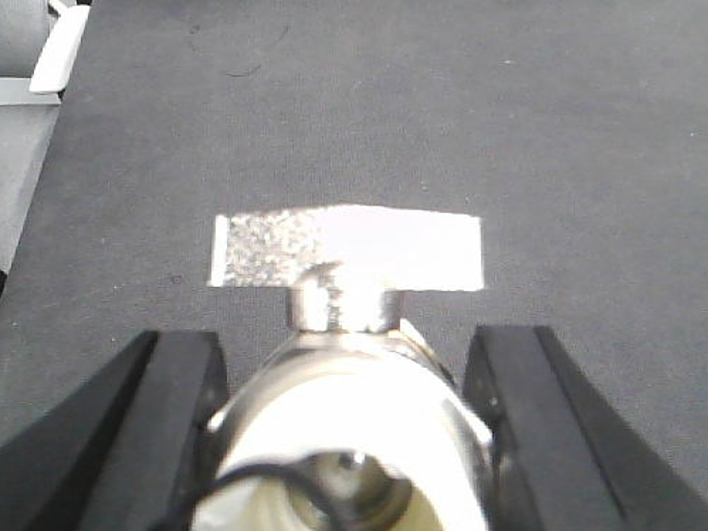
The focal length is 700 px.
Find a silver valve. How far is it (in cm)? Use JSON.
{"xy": [342, 288], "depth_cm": 11.9}
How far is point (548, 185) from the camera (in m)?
0.572
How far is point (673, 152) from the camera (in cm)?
59.0
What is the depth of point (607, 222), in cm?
54.2
